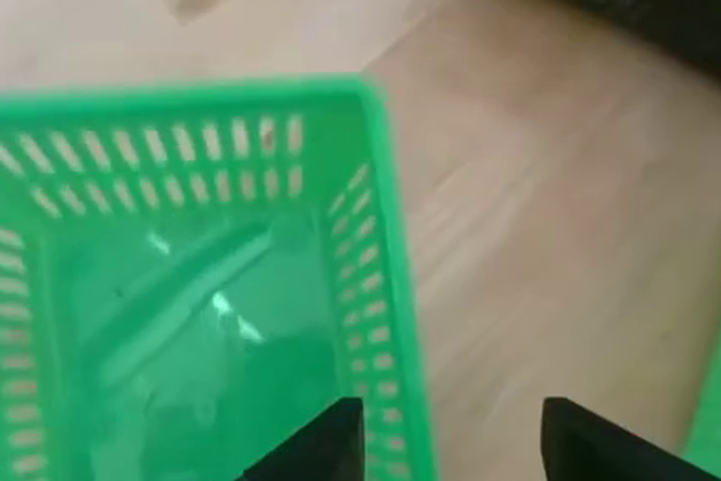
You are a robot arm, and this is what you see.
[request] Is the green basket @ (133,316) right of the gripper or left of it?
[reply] Left
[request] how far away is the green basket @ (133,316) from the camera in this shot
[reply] Approximately 18.7 cm
